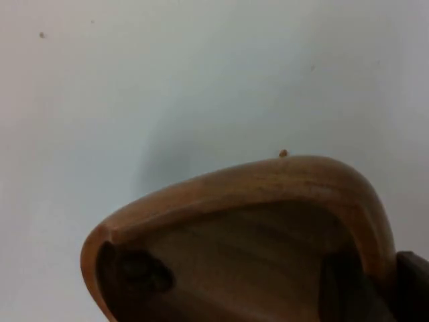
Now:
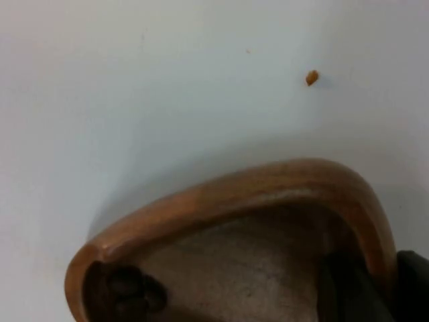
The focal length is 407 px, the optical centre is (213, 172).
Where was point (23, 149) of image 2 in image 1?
[96, 186]
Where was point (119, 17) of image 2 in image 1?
[167, 107]
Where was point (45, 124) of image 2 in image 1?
[113, 171]
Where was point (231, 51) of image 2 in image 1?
[236, 132]
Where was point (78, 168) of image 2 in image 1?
[131, 200]
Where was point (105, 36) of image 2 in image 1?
[157, 118]
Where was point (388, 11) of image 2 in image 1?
[333, 114]
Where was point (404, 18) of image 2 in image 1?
[343, 119]
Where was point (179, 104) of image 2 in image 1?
[201, 163]
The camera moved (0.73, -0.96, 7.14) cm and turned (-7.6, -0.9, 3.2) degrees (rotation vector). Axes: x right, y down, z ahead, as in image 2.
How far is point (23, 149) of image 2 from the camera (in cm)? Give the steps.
In image 1: (96, 186)
Lens distortion: small
Corrected for the turn = (96, 186) rotated by (7.6, 0.9, -3.2) degrees = (102, 138)
Disparity in x = 102 - 23 = 79 px
Pixels from centre = 102 - 213 = -111 px
Depth = (focal length * move right - pixels from centre * move ahead) / disparity = (407 * 0.73 - (-111) * 7.14) / 79 = (297.11 - (-792.54)) / 79 = 1089.65 / 79 = 13.8 cm
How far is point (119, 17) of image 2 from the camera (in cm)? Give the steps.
In image 1: (167, 107)
Lens distortion: small
Corrected for the turn = (167, 107) rotated by (7.6, 0.9, -3.2) degrees = (167, 53)
Disparity in x = 167 - 119 = 48 px
Pixels from centre = 167 - 213 = -46 px
Depth = (focal length * move right - pixels from centre * move ahead) / disparity = (407 * 0.73 - (-46) * 7.14) / 48 = (297.11 - (-328.44)) / 48 = 625.55 / 48 = 13.0 cm
